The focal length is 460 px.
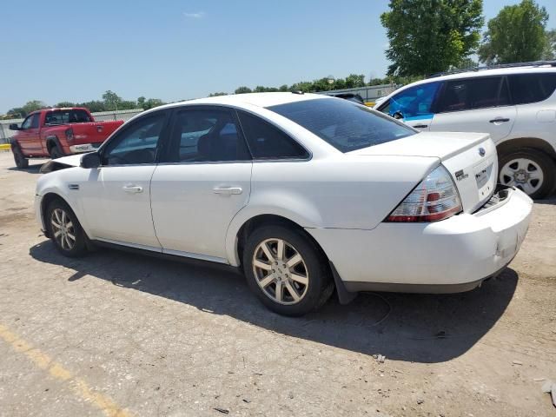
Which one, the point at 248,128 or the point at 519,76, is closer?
the point at 248,128

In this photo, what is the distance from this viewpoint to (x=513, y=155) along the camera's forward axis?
586 cm

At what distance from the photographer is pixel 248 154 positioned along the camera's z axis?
3490 mm

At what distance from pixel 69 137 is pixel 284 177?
1117 cm

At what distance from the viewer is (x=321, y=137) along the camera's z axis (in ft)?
10.6

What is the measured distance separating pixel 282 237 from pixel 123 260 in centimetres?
263

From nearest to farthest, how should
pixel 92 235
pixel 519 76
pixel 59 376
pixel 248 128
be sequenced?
pixel 59 376, pixel 248 128, pixel 92 235, pixel 519 76

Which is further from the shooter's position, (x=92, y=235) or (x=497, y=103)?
(x=497, y=103)

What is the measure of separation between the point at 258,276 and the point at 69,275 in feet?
7.88

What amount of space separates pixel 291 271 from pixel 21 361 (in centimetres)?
197

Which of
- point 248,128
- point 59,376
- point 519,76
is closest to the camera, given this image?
point 59,376

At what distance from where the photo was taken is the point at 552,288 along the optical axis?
11.5 ft

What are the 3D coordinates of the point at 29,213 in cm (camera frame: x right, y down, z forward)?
(-446, 9, 824)

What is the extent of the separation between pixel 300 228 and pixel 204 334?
105cm

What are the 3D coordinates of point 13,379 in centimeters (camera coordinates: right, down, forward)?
(-172, 111, 297)

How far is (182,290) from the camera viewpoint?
416 cm

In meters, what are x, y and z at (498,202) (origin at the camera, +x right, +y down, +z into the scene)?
(1.55, -0.04, 3.22)

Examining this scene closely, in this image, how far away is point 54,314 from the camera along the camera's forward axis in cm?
386

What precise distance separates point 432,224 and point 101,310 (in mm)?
2784

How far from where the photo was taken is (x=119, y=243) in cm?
460

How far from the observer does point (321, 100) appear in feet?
13.1

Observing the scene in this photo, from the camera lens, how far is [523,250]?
4.29m

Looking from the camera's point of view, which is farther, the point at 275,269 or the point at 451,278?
the point at 275,269
